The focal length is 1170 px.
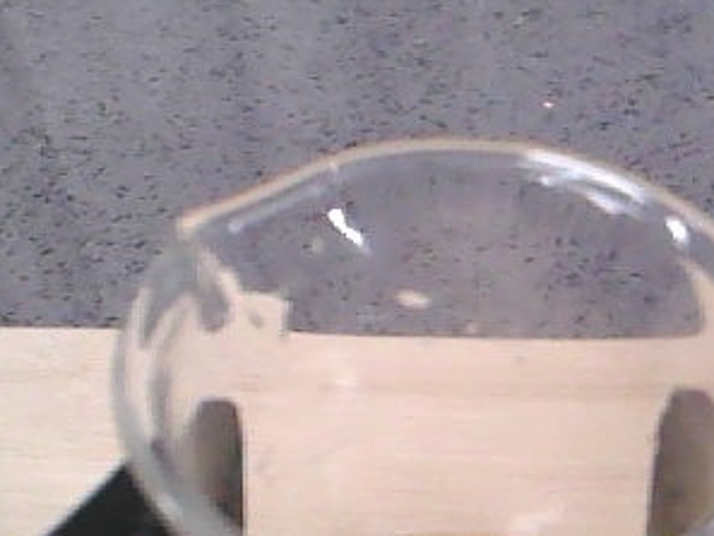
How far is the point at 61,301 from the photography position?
305mm

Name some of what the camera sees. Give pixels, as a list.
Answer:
- beaker (460, 405)

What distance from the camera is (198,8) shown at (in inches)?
17.07

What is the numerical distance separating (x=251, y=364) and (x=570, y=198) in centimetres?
3.4

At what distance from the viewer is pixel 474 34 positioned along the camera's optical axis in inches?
15.41

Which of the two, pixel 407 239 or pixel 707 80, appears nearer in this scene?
pixel 407 239

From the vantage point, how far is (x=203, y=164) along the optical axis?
348 mm

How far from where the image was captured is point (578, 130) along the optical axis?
13.27 inches

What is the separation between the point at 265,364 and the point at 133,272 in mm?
204

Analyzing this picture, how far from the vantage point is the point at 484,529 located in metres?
0.131

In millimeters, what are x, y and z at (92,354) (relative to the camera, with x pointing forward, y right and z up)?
(259, -56, -18)

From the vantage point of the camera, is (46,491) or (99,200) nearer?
(46,491)

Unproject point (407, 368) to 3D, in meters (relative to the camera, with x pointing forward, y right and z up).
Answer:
(0.119, 0.005, -0.010)

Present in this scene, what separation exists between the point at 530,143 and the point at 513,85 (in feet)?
0.113

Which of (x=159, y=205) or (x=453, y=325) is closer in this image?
(x=453, y=325)

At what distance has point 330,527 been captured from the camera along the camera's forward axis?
131mm

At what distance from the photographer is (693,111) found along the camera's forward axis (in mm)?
337

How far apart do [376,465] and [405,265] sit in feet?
0.083
